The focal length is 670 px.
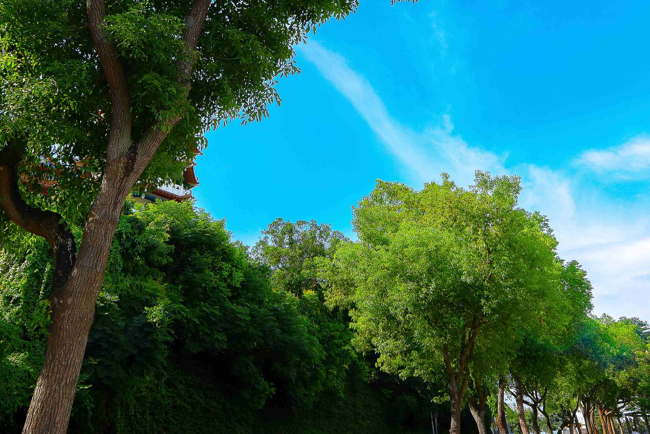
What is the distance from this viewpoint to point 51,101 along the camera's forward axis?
6812mm

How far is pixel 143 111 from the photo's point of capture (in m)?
7.00

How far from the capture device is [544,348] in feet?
90.8

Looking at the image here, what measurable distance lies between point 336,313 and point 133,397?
1656 cm

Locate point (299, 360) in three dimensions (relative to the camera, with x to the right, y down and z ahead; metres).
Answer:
(-1.33, 6.20, 31.85)

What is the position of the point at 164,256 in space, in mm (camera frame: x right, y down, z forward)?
(-6088, 1330, 25232)

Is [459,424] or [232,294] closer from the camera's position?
[459,424]

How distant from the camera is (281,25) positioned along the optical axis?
8262 mm

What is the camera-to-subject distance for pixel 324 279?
3398 centimetres

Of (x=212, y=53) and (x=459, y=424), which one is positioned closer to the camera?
(x=212, y=53)

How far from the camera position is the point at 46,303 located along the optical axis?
17.8 metres

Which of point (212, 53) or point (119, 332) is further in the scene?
point (119, 332)

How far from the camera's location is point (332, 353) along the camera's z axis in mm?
36156

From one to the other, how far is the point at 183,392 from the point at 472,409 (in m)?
10.9

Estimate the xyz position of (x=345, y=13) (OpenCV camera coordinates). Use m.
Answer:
(0.25, -2.73, 8.61)

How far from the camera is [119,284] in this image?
22098 millimetres

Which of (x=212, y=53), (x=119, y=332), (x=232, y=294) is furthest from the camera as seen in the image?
(x=232, y=294)

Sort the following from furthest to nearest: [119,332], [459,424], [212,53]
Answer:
[119,332] → [459,424] → [212,53]

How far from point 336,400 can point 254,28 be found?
32.6m

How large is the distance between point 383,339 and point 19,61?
14662 mm

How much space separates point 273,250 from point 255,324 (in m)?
19.1

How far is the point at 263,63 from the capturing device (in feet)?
25.2

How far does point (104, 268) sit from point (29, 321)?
15295mm
